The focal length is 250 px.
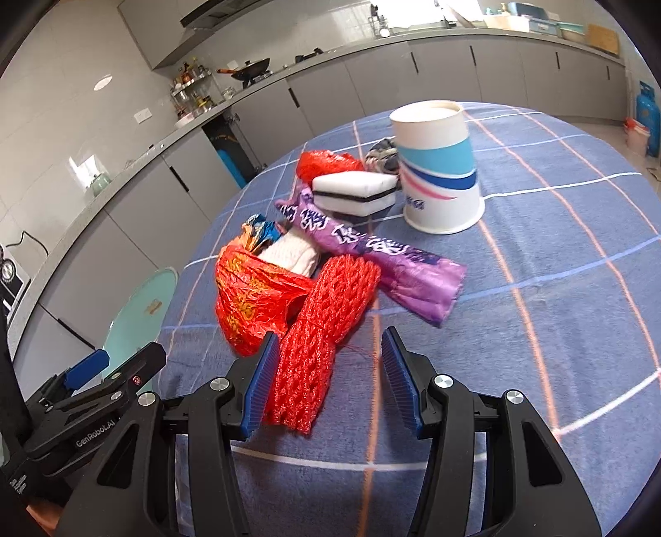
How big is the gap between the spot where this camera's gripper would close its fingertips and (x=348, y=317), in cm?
1.9

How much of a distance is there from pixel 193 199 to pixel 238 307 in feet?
3.676

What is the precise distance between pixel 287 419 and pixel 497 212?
0.666ft

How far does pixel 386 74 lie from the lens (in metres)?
1.214

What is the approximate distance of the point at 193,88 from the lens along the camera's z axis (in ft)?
5.280

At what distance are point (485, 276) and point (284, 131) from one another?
1760 millimetres

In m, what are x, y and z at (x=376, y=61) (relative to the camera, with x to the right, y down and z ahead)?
(0.305, -1.283, 1.151)

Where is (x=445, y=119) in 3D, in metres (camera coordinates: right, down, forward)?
(0.071, -0.092, 0.122)

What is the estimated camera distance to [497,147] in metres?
0.221

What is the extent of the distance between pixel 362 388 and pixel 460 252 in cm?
11.2

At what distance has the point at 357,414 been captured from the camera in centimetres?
11.5

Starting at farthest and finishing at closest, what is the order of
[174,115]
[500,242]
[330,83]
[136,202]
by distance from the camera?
[174,115] → [330,83] → [136,202] → [500,242]

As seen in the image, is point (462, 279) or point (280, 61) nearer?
point (462, 279)

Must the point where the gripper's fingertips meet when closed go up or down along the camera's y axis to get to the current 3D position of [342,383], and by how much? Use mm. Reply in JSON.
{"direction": "down", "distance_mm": 25}

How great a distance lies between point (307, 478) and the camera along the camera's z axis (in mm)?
94

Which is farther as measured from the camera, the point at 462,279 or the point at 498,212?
the point at 498,212

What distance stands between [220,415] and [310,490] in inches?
2.78

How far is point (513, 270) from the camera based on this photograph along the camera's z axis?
5.20 inches

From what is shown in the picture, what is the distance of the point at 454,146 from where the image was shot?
133 millimetres

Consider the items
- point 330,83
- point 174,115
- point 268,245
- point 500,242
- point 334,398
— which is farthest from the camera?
point 174,115

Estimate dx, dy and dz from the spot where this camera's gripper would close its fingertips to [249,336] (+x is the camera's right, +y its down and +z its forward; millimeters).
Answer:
(-47, 2, 13)

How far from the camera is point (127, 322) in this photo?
36.1 cm

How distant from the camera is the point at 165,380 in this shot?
16.8cm

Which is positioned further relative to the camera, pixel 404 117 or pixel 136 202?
pixel 136 202

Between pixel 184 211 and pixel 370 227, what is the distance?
103.9 centimetres

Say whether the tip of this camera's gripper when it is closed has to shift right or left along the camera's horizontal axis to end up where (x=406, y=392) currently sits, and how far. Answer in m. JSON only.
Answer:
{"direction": "right", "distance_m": 0.025}

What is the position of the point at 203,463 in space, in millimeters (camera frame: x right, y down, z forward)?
(-30, 47, 44)
